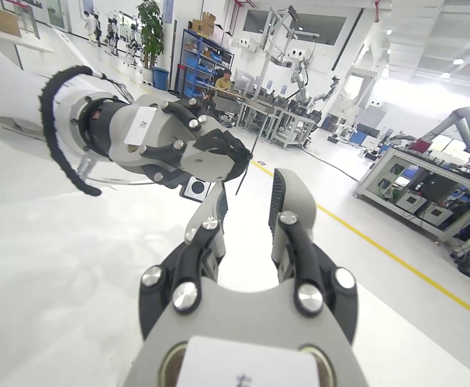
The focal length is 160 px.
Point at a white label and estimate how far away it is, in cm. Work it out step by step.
Position in the image: (141, 124)
Opposite edges: (131, 145), (148, 107)
Size in the image = sqrt((148 - 131)^2 + (145 - 107)^2) = 42 px
Actual size ≈ 3.9 cm
Distance from the camera = focal length * actual size / size in the image = 160 * 3.9 / 42 = 14.9 cm
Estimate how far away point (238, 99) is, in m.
4.035
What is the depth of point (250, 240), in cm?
40.1
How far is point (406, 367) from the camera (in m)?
0.274
